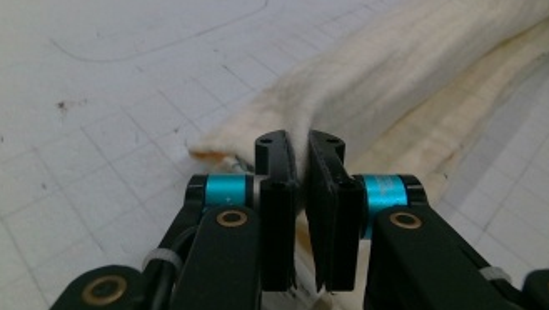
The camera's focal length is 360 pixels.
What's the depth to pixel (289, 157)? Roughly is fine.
9 cm

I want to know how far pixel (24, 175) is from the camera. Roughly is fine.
13 cm

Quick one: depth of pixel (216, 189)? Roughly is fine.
8 cm

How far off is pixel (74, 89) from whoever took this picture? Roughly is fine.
17 cm

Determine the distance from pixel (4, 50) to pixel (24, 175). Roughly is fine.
8 cm

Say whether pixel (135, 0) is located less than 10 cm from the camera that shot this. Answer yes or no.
no

